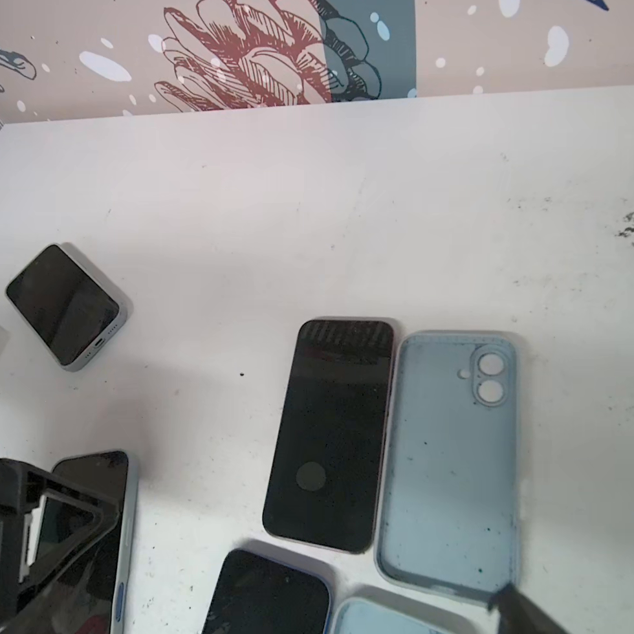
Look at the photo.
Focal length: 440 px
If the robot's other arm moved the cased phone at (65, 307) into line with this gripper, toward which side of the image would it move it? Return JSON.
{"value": "right"}
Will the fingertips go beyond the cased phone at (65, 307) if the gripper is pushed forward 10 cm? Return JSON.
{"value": false}
